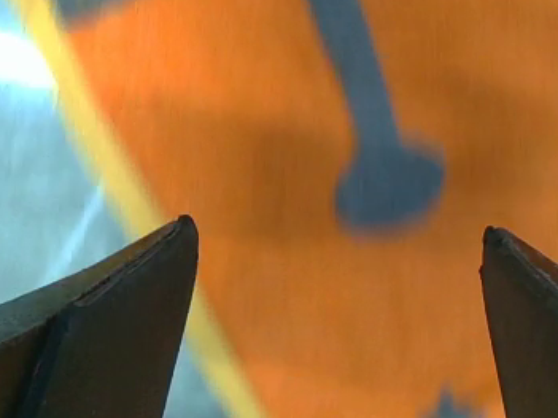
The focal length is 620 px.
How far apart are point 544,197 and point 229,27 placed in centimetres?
11.6

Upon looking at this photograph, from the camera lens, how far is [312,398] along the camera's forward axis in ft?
0.763

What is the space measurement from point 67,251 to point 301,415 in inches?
4.04

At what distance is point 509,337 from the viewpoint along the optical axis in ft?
0.395

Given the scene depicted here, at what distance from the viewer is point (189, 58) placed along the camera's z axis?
0.176m

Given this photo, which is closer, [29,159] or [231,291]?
[29,159]

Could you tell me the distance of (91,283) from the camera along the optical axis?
109 millimetres

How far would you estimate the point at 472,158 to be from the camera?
7.60 inches

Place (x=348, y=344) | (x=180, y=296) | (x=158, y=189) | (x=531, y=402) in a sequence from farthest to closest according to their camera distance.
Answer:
1. (x=348, y=344)
2. (x=158, y=189)
3. (x=180, y=296)
4. (x=531, y=402)

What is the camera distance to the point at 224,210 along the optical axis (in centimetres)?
19.7

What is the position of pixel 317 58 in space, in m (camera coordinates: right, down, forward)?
(0.011, -0.044, 0.177)

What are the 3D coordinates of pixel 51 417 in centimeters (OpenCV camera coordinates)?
(-3.0, 2.8, 9.0)

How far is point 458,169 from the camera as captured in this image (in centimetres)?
19.5

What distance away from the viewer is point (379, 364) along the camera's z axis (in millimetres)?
227

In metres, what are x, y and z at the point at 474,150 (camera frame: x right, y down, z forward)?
(0.062, -0.019, 0.192)

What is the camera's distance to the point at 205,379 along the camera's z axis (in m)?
0.226

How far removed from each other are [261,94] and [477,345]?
0.123 meters

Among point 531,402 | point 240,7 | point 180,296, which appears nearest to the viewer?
point 531,402

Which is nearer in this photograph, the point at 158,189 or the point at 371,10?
the point at 371,10

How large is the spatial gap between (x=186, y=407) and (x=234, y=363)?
0.025m

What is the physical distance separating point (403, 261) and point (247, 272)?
0.052 meters

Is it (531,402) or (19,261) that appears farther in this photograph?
(19,261)

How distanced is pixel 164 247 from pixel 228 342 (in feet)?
0.313
